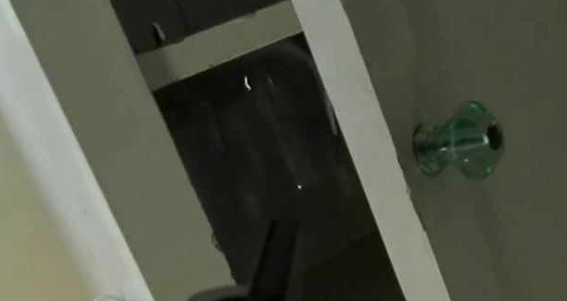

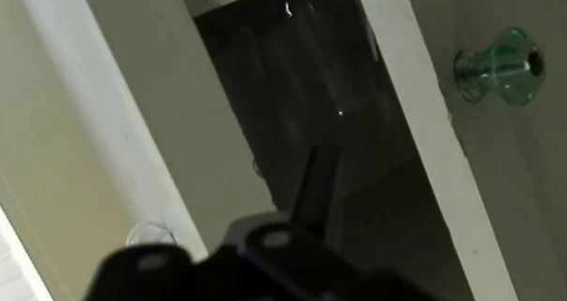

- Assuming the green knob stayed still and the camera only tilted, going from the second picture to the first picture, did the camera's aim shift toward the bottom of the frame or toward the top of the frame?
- Toward the top of the frame
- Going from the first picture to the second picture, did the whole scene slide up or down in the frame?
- Up
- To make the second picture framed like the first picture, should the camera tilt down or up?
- Up
